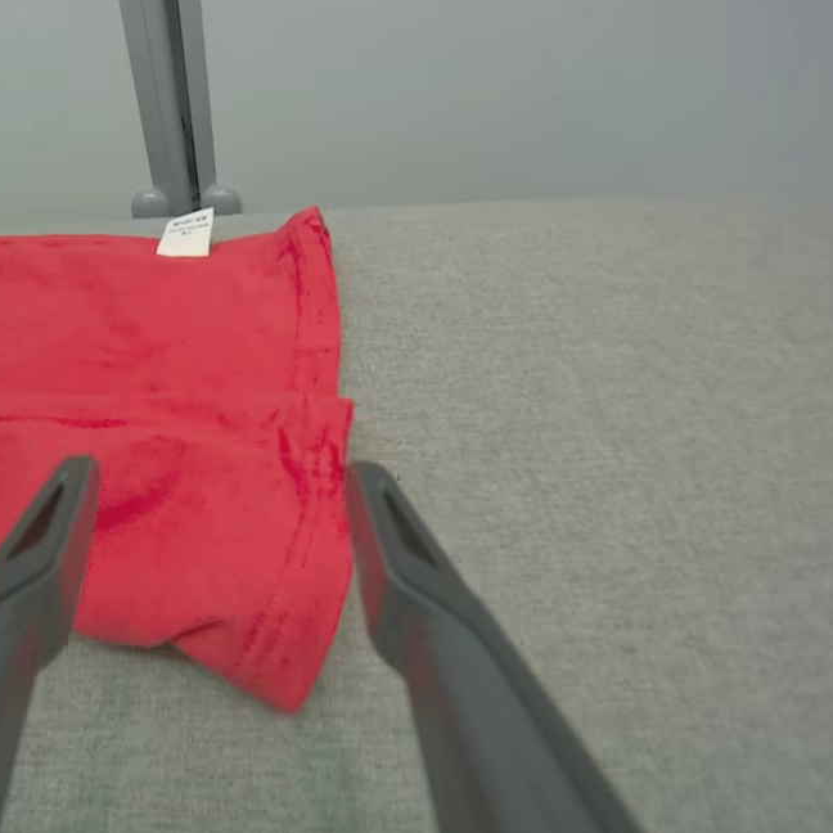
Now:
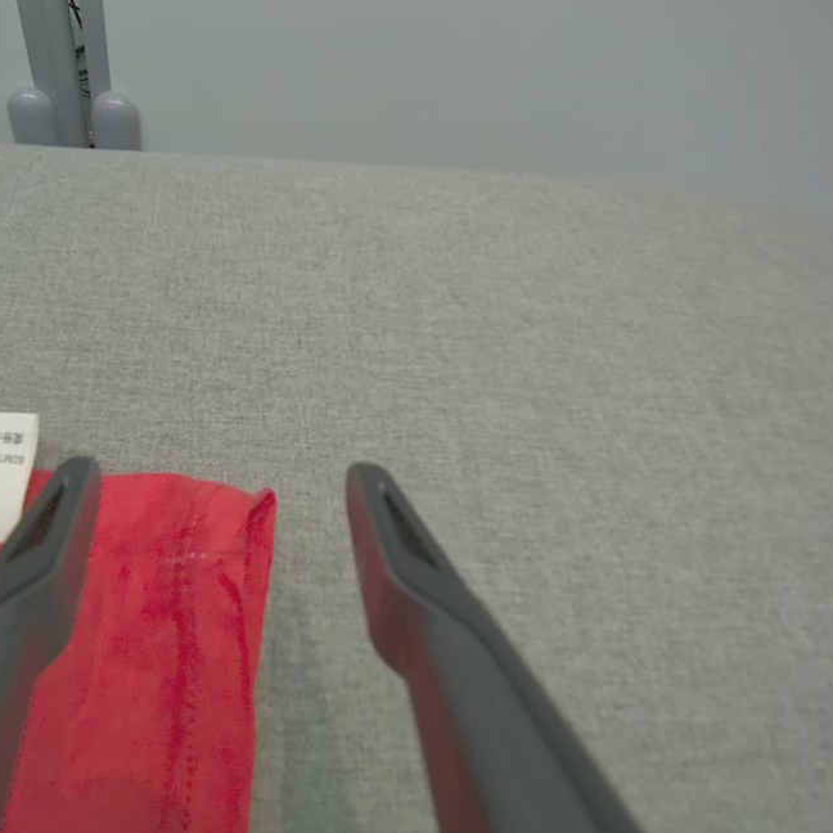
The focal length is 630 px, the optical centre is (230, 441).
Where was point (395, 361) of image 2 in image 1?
[495, 330]
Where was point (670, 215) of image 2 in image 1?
[708, 225]
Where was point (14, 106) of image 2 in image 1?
[137, 206]
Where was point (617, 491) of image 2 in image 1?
[683, 405]
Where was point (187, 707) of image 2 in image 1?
hidden
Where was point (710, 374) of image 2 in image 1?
[752, 328]
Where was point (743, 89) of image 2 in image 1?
[773, 134]
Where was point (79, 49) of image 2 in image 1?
[188, 153]
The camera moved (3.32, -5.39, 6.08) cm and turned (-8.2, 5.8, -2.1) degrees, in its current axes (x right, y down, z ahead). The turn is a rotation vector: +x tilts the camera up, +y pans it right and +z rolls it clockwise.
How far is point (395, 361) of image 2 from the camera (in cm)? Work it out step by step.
Match in image 1: (495, 330)
Lens distortion: small
Corrected for the turn = (495, 330) rotated by (8.2, -5.8, 2.1) degrees = (436, 249)
Disparity in y = 249 - 361 = -112 px
Pixels from centre = 249 - 441 = -192 px
Depth = (focal length * move down - pixels from centre * move ahead) / disparity = (630 * (-5.39) - (-192) * 6.08) / (-112) = (-3395.7 - (-1167.36)) / (-112) = -2228.34 / (-112) = 19.9 cm
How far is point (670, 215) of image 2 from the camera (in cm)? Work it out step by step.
Match in image 1: (708, 225)
Lens distortion: too large to triangulate
Depth: about 26.5 cm
